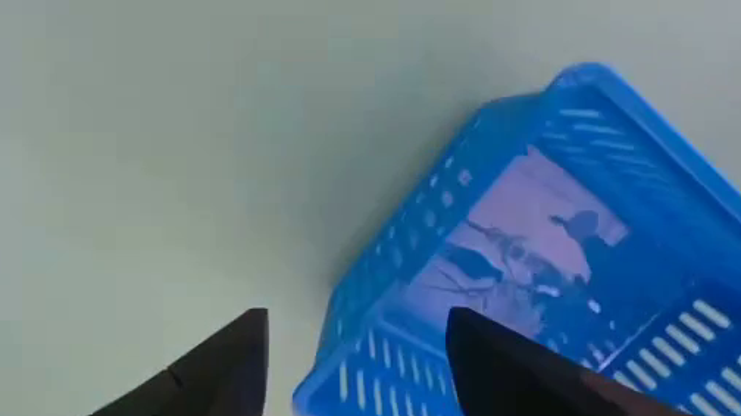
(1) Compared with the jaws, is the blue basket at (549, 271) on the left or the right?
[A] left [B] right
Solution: [B]
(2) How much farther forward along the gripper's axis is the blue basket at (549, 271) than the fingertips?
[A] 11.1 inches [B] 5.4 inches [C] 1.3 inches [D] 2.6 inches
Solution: [D]
